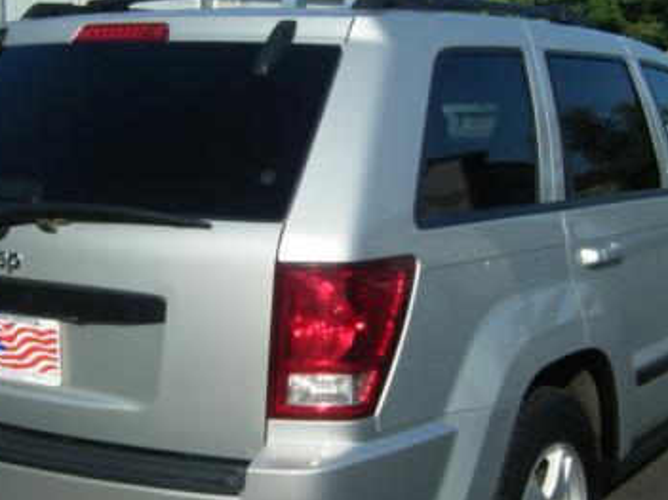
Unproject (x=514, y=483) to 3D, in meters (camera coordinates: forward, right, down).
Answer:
(2.99, 0.47, 0.61)

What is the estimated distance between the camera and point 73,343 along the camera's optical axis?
2.78 m

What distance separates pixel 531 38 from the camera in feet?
11.5

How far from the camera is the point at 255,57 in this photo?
9.47 feet

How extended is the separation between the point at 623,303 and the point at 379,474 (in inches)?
52.8

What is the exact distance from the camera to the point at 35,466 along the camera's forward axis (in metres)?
2.76

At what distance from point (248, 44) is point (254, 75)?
0.40 feet

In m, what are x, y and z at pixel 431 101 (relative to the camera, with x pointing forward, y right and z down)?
(2.91, 0.25, -0.38)

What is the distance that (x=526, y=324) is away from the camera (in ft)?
9.84

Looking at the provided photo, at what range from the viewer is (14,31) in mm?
3473

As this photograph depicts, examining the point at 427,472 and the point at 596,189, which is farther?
the point at 596,189

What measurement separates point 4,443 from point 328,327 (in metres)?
0.93

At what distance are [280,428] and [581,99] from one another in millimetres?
1720

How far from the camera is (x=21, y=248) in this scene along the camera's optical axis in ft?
9.27

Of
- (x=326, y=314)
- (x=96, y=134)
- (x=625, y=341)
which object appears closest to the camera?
(x=326, y=314)

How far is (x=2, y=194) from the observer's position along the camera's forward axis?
2906mm

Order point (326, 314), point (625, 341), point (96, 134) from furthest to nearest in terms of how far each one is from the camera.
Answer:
point (625, 341)
point (96, 134)
point (326, 314)

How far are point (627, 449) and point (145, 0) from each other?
86.8 inches

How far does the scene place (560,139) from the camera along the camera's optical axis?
11.4 feet

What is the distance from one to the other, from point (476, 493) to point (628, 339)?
3.45 ft

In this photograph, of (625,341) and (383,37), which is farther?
(625,341)

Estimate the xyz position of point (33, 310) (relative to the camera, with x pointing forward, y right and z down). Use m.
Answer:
(2.82, -0.74, 0.15)

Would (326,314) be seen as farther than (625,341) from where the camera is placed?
No
